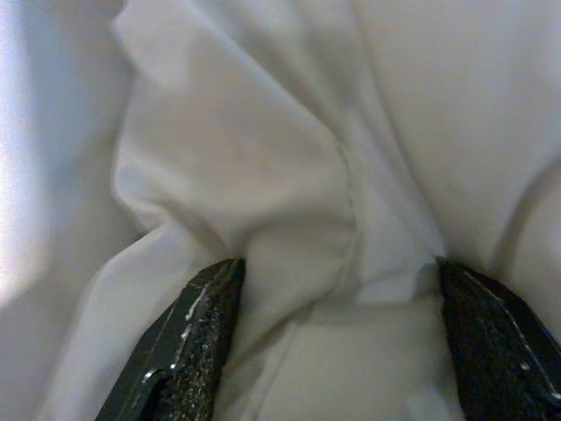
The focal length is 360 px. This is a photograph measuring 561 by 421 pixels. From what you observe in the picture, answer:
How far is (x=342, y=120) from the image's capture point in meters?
0.090

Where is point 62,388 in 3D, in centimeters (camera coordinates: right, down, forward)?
(-5.1, 4.2, 8.3)

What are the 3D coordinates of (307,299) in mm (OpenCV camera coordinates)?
(7, 25, 98)

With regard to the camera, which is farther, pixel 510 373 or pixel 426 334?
pixel 426 334

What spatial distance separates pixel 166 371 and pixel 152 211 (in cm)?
5.2

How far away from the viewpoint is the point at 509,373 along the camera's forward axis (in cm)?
7.0

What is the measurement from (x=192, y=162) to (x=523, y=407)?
0.321ft

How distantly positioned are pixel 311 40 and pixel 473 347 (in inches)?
3.30

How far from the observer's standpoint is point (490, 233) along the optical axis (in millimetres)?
87

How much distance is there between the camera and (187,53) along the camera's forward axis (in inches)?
3.69

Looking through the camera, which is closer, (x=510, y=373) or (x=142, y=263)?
(x=510, y=373)

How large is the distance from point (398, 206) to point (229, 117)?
5.1 centimetres

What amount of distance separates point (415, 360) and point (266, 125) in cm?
7.4

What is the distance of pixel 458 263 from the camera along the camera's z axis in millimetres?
96

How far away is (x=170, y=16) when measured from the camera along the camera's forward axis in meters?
0.093

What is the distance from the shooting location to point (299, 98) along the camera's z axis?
3.55 inches

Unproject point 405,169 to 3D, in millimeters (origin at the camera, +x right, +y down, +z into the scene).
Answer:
(31, -10, 89)

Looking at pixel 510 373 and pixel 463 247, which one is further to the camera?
pixel 463 247

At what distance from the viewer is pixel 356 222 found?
3.69 inches

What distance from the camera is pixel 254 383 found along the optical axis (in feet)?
0.310

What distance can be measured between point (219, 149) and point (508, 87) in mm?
71
